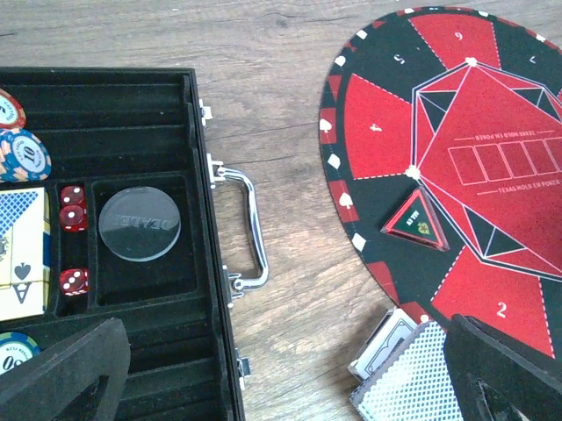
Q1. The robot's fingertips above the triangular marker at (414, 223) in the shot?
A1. Nope

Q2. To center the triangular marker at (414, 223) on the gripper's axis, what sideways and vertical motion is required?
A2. Right 12.6 centimetres / down 7.8 centimetres

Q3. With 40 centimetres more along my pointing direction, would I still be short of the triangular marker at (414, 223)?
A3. Nope

